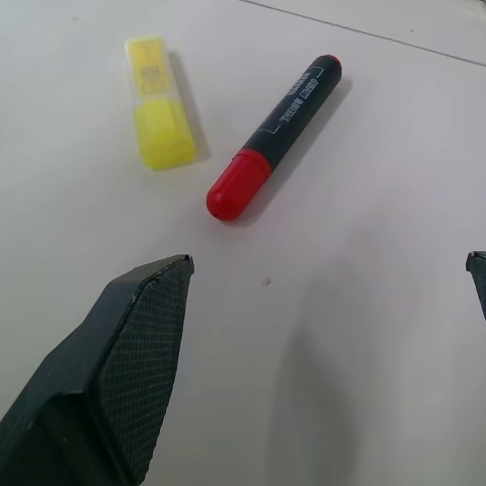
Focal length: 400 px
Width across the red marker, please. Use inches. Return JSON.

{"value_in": 0.7}

